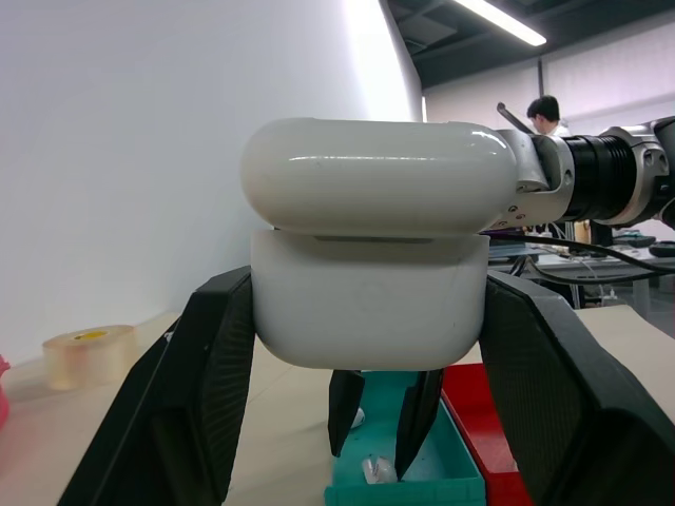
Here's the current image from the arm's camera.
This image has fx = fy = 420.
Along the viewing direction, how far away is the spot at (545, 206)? 262 millimeters
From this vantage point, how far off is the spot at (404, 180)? 70 millimeters
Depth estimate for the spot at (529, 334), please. 71 millimeters
